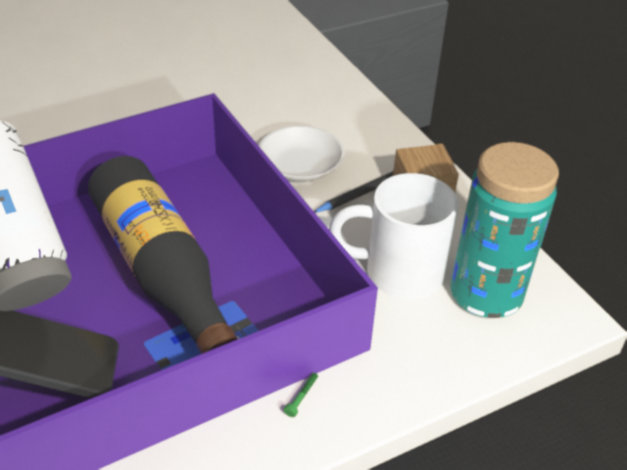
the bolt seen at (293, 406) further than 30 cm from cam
Yes
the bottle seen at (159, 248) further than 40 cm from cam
Yes
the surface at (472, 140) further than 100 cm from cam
Yes
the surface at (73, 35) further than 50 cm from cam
Yes
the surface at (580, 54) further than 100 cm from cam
Yes
